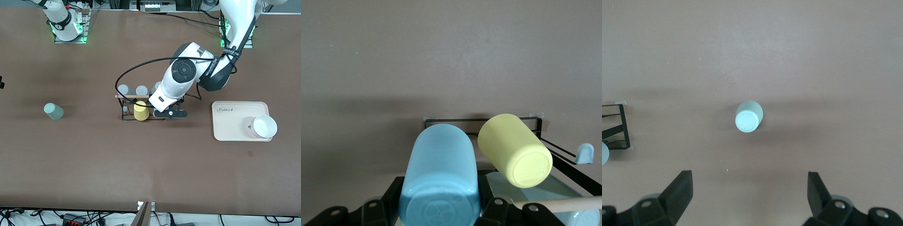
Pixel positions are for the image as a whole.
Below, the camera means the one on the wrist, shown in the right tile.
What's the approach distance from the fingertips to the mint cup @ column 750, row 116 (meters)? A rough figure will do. About 0.29 m, forward only.
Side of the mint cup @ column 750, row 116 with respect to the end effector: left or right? left
